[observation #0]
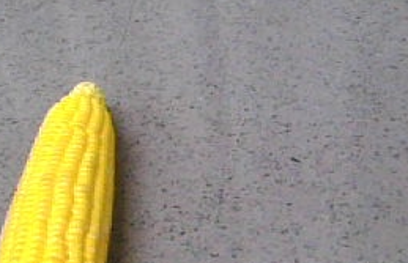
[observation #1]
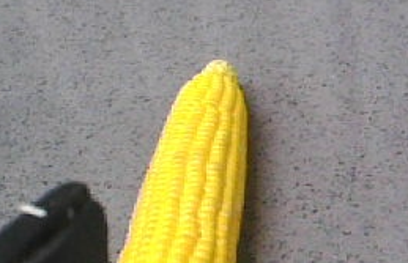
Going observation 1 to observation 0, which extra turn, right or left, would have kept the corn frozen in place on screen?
left
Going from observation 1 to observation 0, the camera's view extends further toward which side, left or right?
right
